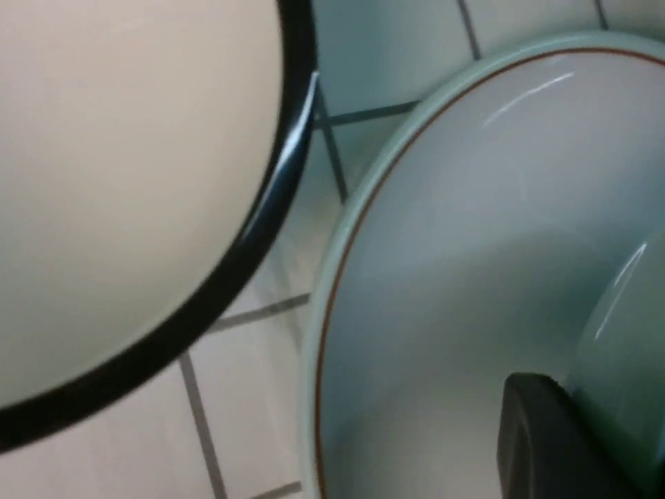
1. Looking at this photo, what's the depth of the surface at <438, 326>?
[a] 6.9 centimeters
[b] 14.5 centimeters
b
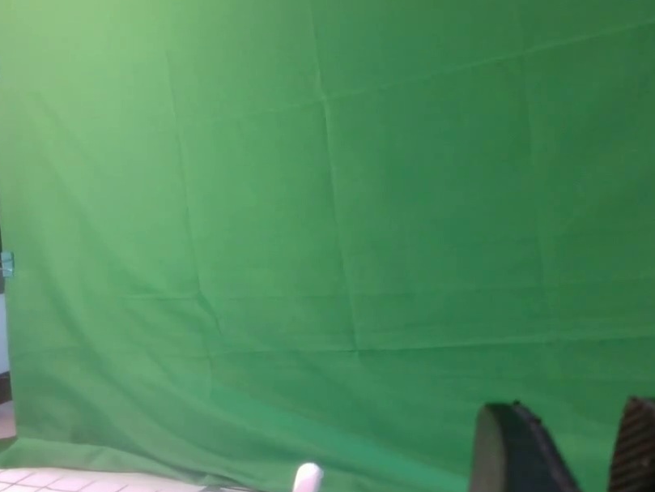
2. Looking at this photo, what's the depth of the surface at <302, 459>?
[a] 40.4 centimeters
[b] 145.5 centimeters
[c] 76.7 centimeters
c
